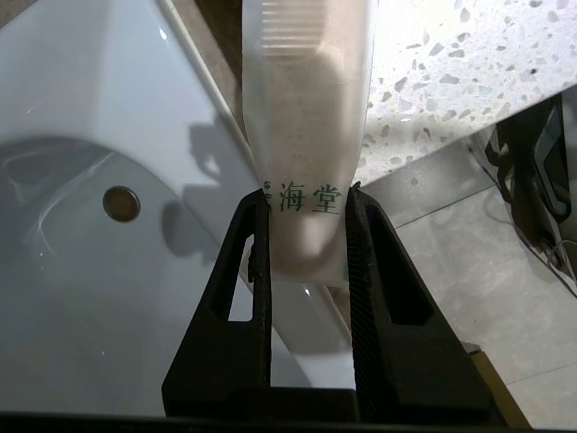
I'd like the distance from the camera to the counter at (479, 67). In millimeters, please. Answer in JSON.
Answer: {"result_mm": 128}
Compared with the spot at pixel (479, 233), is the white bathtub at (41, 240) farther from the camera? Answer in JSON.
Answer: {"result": false}
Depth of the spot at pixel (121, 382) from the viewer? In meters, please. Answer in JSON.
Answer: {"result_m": 1.001}
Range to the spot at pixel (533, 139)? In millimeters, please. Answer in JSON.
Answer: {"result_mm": 786}
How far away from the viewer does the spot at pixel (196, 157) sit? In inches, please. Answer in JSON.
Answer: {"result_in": 15.0}
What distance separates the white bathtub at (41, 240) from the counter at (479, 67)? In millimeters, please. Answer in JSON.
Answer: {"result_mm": 917}
